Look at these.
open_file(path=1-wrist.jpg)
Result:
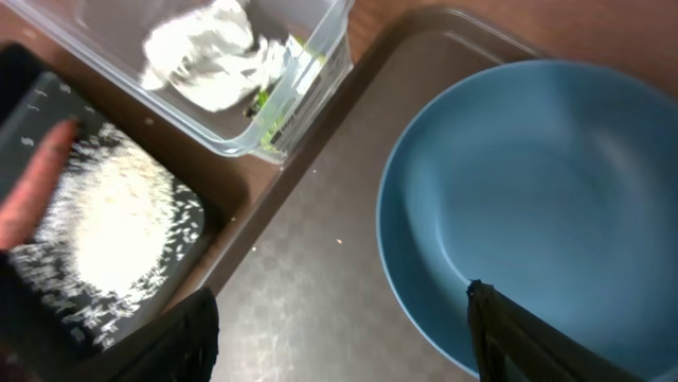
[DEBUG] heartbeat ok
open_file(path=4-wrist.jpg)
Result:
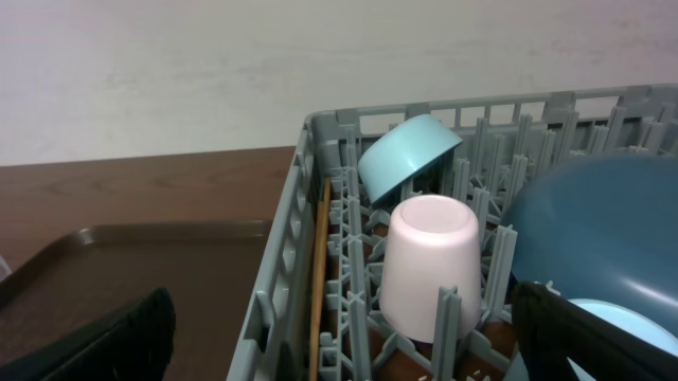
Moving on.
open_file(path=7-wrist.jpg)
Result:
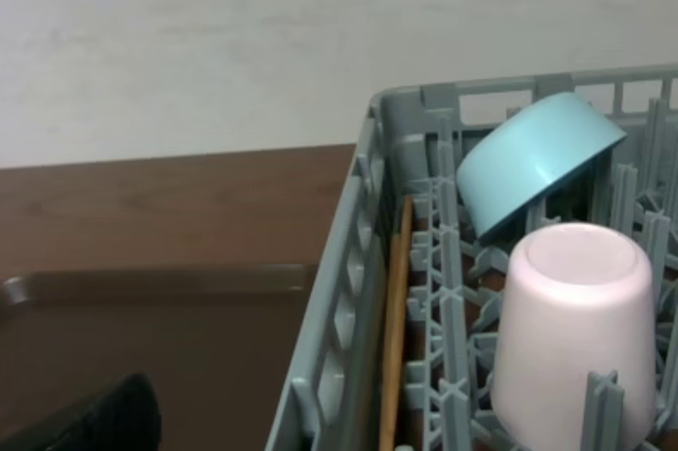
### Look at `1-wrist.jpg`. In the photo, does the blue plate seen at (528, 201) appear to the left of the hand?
no

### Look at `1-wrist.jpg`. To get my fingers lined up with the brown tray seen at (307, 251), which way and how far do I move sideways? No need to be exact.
left 2 centimeters

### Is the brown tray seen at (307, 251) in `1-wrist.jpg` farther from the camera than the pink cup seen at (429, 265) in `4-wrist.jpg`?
yes

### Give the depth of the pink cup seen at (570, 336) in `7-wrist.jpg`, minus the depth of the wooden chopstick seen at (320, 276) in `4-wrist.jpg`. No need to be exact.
-9 centimeters

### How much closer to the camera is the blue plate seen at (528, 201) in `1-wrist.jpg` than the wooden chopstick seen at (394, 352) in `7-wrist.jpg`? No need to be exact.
5 centimeters

